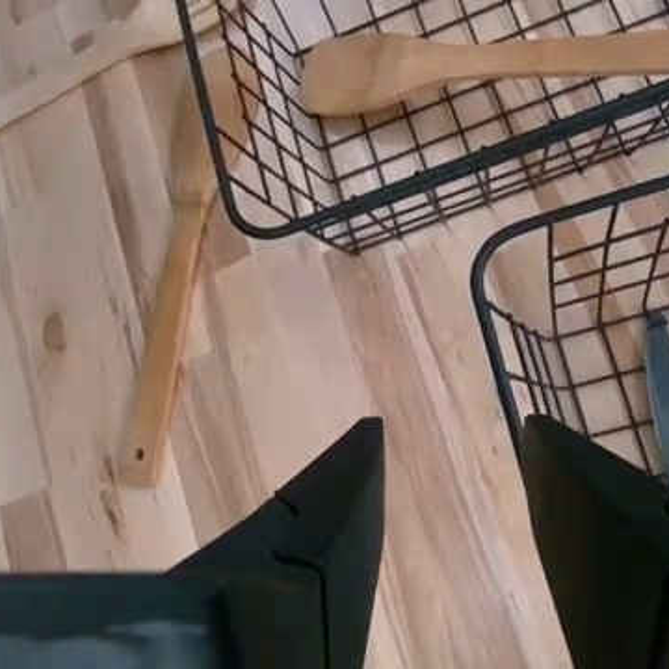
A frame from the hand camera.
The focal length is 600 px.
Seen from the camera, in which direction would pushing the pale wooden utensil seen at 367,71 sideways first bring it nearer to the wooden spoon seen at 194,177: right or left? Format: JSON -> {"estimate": "left"}
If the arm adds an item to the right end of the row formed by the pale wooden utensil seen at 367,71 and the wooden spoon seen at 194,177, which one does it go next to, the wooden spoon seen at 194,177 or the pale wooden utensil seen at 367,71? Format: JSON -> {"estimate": "the pale wooden utensil"}
